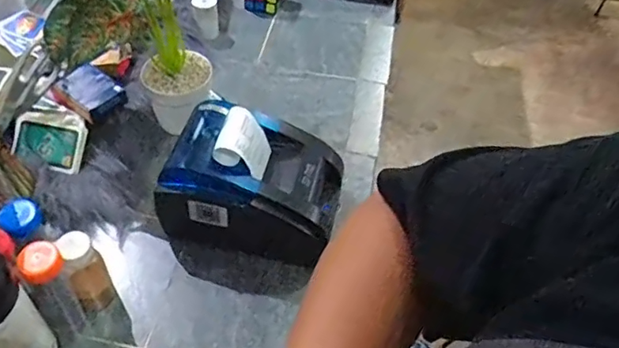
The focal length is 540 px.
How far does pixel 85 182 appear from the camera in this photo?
591 millimetres

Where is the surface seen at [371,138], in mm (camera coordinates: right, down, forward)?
(76, -45, 698)

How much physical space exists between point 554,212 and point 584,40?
2.329 m

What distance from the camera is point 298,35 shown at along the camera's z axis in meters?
0.835

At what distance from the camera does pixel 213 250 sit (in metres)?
0.565

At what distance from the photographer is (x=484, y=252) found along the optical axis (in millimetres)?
310

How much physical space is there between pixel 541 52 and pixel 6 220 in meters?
2.368

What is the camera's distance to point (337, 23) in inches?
34.55

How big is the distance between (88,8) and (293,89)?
1.011ft

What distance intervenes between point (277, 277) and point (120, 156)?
246mm

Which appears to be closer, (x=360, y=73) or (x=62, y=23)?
(x=62, y=23)

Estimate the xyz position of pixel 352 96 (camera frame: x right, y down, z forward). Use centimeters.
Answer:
(5.7, -10.6, 75.8)

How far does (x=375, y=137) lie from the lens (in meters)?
0.700

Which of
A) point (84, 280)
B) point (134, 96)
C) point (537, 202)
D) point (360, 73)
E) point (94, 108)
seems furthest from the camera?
point (360, 73)

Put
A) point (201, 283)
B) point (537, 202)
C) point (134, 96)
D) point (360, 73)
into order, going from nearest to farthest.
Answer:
point (537, 202) < point (201, 283) < point (134, 96) < point (360, 73)

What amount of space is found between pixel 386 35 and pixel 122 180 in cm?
46.9

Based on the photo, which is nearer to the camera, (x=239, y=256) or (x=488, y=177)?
(x=488, y=177)

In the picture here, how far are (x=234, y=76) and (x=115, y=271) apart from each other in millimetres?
336

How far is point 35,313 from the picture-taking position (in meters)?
0.424

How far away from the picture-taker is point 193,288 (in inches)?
21.34

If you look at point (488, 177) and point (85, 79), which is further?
point (85, 79)

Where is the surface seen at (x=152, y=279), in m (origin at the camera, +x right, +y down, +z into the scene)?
(-0.163, 0.109, 0.542)

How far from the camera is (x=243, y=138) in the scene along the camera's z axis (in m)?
0.520
